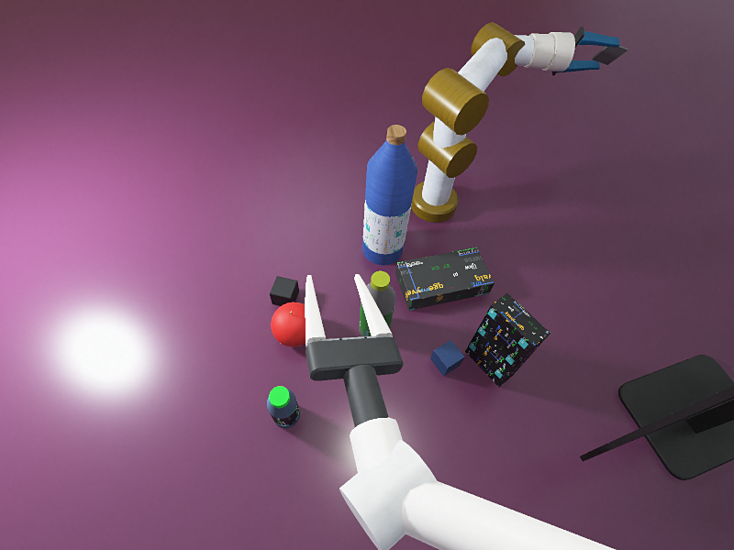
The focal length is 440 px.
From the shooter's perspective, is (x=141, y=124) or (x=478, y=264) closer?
(x=478, y=264)

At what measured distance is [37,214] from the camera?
96.8 cm

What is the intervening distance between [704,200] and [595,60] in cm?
43.3

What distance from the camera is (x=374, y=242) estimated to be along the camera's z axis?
0.874m

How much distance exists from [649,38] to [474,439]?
59.94 inches

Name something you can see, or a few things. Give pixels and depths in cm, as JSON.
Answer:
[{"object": "cube", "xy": [283, 291], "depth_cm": 83.8}, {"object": "box", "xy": [506, 339], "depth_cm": 69.6}, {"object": "bottle", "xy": [283, 407], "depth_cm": 67.0}]

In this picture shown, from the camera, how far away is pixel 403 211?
0.800m

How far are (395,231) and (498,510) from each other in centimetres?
53.5

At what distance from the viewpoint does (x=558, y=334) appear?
2.817ft

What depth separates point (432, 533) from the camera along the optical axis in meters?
0.404

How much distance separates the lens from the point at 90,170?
1047 millimetres

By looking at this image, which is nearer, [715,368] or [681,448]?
[681,448]

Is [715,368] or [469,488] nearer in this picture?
[469,488]

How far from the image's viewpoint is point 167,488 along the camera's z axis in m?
0.683

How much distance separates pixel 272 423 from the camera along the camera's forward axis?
0.743 metres

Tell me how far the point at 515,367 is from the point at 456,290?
0.198 metres

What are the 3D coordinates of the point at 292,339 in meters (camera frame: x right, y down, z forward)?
(-0.131, 0.113, 0.771)

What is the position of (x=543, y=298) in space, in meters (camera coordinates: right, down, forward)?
(0.362, 0.048, 0.903)
